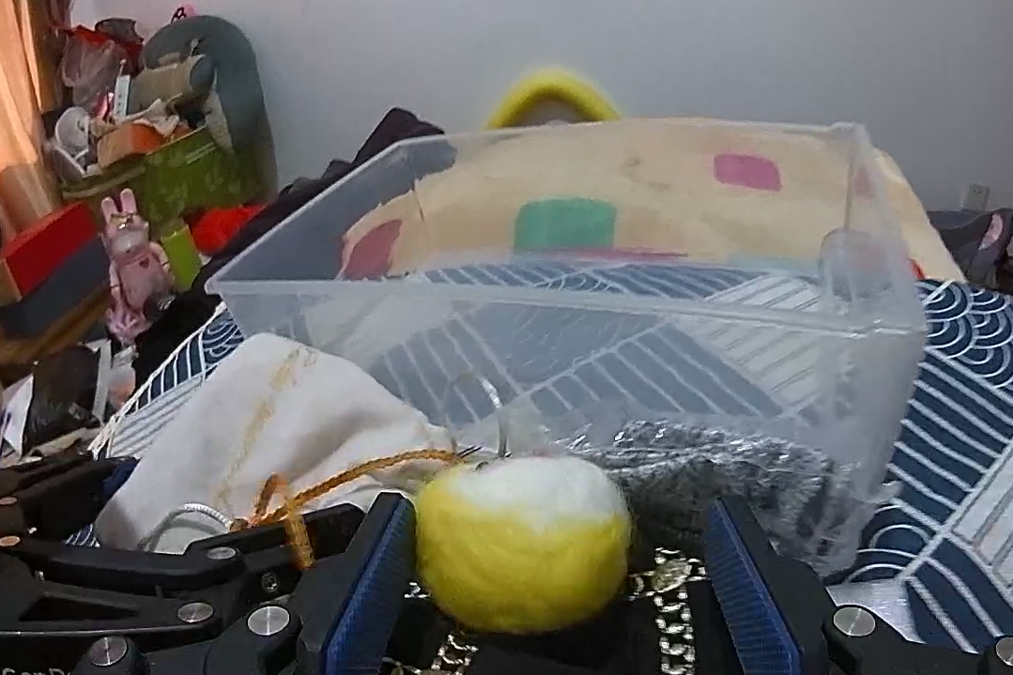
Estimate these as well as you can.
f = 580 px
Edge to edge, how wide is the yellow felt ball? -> about 0.04 m
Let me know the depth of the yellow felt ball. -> about 0.10 m
